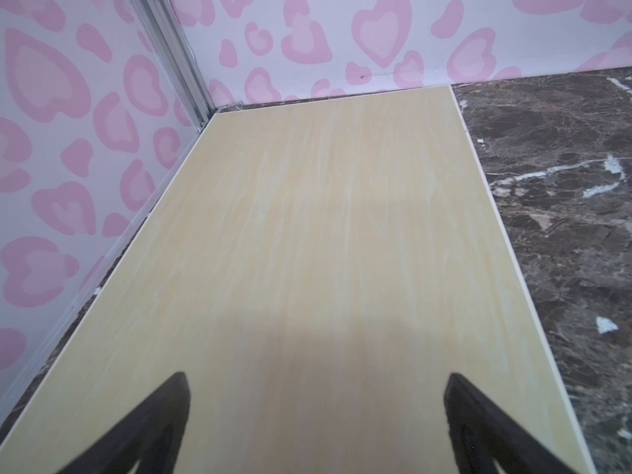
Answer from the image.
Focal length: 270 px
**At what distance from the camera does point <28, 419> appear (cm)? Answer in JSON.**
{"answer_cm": 17}

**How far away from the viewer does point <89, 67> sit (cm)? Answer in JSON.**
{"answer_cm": 29}

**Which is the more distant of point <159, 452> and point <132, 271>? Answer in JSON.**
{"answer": "point <132, 271>"}

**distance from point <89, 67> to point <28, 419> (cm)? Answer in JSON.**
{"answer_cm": 32}

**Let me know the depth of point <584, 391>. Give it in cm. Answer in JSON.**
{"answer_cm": 13}

